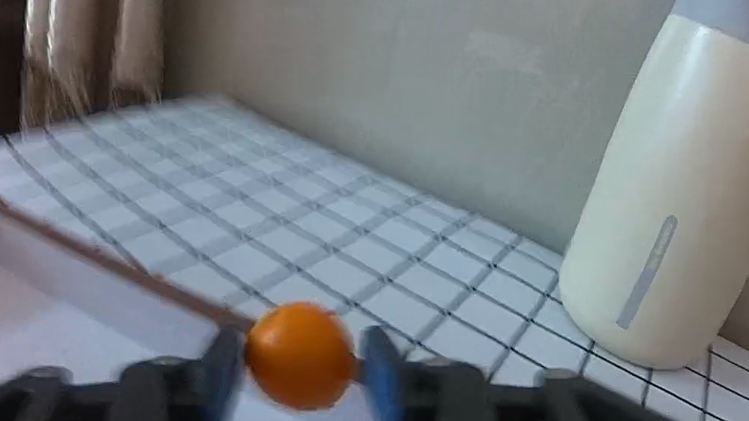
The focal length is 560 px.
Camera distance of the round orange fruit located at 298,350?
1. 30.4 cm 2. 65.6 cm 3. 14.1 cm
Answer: 3
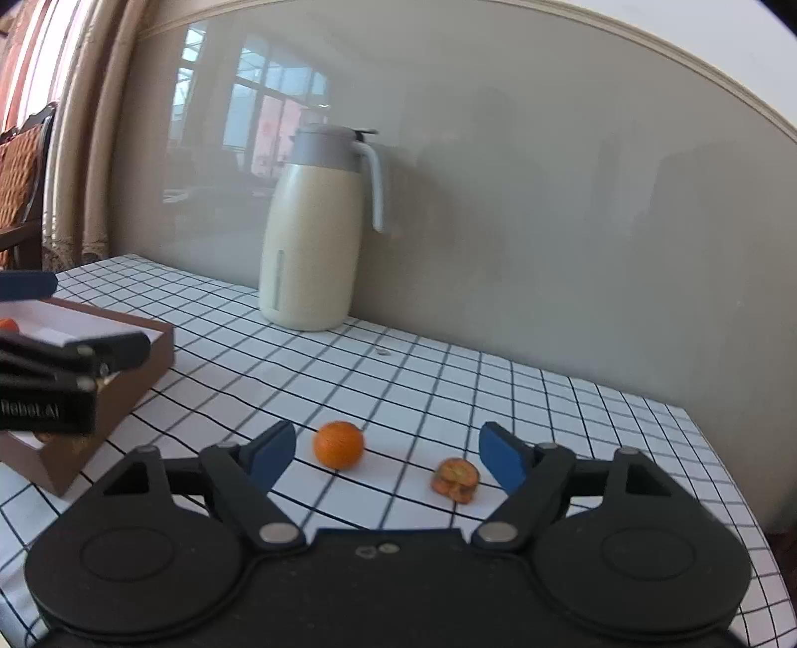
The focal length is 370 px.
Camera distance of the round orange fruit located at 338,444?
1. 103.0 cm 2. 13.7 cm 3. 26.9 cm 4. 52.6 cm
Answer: 3
